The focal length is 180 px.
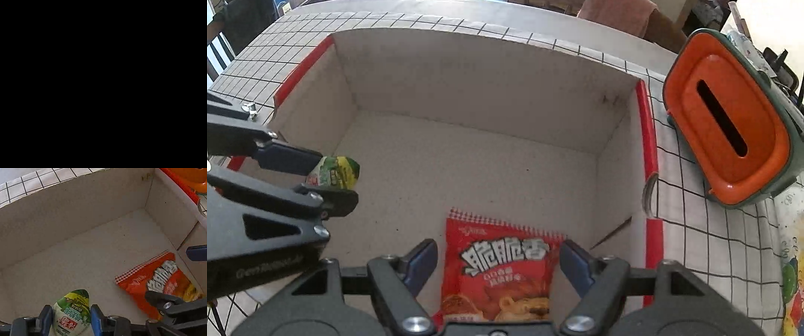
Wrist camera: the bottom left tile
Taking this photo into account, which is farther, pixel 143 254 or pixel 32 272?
pixel 143 254

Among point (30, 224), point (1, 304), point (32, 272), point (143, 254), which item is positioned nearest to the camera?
point (1, 304)

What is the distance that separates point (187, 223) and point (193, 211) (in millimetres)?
24

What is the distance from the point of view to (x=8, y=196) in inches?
12.65

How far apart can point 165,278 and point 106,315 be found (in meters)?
0.089

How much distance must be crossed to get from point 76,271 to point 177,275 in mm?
138

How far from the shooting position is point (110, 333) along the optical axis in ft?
0.308

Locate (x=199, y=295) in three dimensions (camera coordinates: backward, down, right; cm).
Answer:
(-20.8, 5.3, 13.0)

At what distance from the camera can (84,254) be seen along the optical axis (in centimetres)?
25.9

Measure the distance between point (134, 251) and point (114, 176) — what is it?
113 mm

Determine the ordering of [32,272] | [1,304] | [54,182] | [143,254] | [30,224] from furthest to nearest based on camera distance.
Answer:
1. [54,182]
2. [143,254]
3. [32,272]
4. [30,224]
5. [1,304]

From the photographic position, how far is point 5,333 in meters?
0.079

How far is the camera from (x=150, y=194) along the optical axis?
0.897 ft

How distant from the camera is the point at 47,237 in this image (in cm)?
24.0

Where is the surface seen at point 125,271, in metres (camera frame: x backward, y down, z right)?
(-0.251, 0.027, 0.031)

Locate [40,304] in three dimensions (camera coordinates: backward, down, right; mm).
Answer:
(-218, 70, -82)

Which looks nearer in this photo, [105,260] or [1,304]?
[1,304]

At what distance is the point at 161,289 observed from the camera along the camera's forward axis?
210 mm

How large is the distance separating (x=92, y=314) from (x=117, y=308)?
108 millimetres

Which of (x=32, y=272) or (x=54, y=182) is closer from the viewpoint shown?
(x=32, y=272)

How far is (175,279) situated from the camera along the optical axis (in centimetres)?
21.6

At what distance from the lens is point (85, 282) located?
0.782 feet

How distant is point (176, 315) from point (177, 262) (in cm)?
16.6
